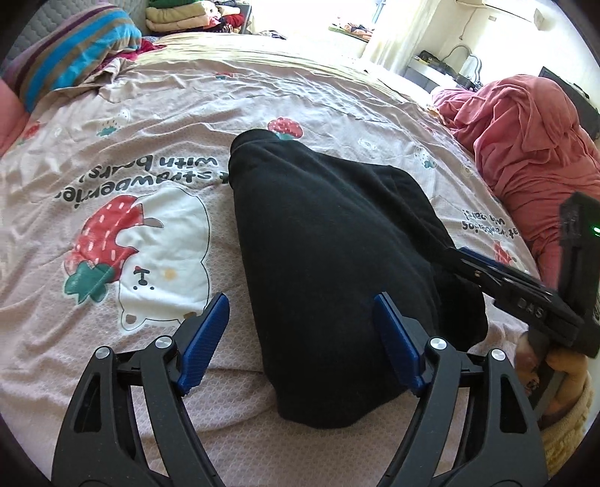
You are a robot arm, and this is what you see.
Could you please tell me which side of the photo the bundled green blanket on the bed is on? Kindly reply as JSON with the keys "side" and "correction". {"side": "right", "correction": "The bundled blanket is pinkish red, not green."}
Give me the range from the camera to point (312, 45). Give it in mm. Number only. 1865
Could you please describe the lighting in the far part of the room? Bright, with light near the curtain
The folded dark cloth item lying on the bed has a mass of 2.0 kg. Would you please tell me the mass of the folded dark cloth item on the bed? 2.0 kg
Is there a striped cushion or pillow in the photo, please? Yes, at the upper left.
